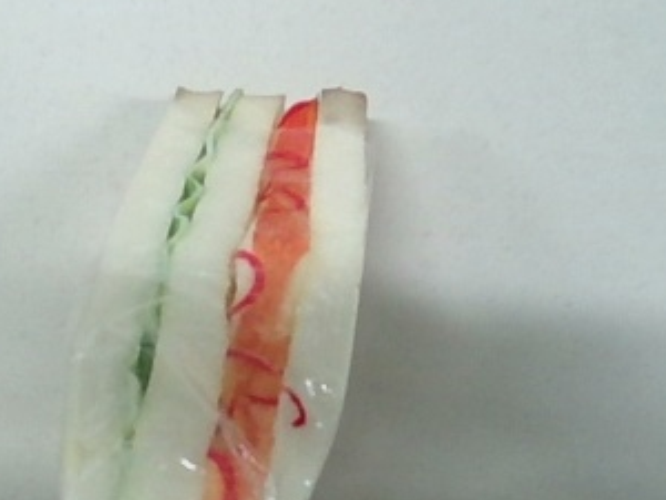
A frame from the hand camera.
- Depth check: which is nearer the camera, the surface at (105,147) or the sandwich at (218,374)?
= sandwich at (218,374)
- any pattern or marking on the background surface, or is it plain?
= Mostly plain, with some shadow
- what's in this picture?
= A sandwich of white bread with green and orange-red fillings, in clear plastic wrap, lies on a plain whitish surface.
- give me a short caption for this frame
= Wrapped sandwich on a pale surface
